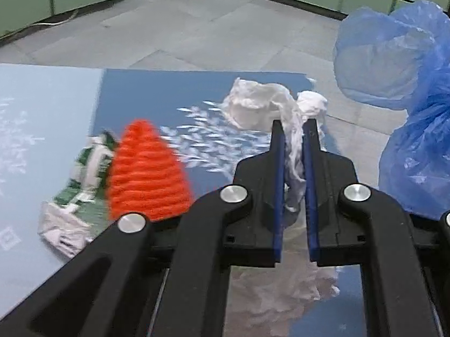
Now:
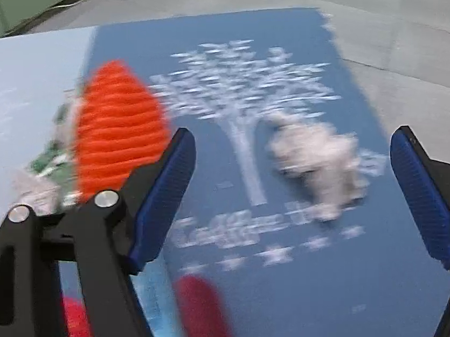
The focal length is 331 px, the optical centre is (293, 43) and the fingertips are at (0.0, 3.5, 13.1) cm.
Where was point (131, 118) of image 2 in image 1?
[161, 173]
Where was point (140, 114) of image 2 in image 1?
[167, 170]
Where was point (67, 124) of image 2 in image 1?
[90, 166]
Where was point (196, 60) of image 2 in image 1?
[200, 116]
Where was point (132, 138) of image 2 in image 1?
[161, 189]
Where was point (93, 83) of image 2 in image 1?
[123, 138]
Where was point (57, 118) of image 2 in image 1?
[79, 160]
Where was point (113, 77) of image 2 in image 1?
[144, 136]
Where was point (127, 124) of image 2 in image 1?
[158, 177]
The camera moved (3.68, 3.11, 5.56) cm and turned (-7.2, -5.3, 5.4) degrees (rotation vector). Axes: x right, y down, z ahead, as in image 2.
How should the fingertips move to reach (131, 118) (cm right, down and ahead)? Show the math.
Match in image 1: (161, 173)
Lens distortion: significant, but it mostly cancels in the depth
Corrected for the turn = (161, 173) rotated by (7.2, 5.3, -5.4) degrees = (210, 133)
Disparity in x = 210 - 131 = 79 px
Pixels from centre = 210 - 293 = -83 px
Depth = (focal length · move right - pixels from centre · move ahead) / disparity = (331 · 3.68 - (-83) · 5.56) / 79 = (1218.08 - (-461.48)) / 79 = 1679.56 / 79 = 21.3 cm
Right of the camera ≈ -11.6 cm
Down from the camera ≈ 5.4 cm
From the fingertips = (right, down, depth) - fingertips = (-11.6, 5.4, 21.3) - (0.0, 3.5, 13.1) = (-11.6, 1.9, 8.2) cm
Is that point where the fingertips would close? no
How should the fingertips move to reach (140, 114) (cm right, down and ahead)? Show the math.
Match in image 1: (167, 170)
Lens distortion: significant, but it mostly cancels in the depth
Corrected for the turn = (167, 170) rotated by (7.2, 5.3, -5.4) degrees = (215, 130)
Disparity in x = 215 - 140 = 75 px
Pixels from centre = 215 - 293 = -78 px
Depth = (focal length · move right - pixels from centre · move ahead) / disparity = (331 · 3.68 - (-78) · 5.56) / 75 = (1218.08 - (-433.68)) / 75 = 1651.76 / 75 = 22.0 cm
Right of the camera ≈ -11.2 cm
Down from the camera ≈ 5.2 cm
From the fingertips = (right, down, depth) - fingertips = (-11.2, 5.2, 22.0) - (0.0, 3.5, 13.1) = (-11.2, 1.7, 8.9) cm
Is that point where the fingertips would close? no
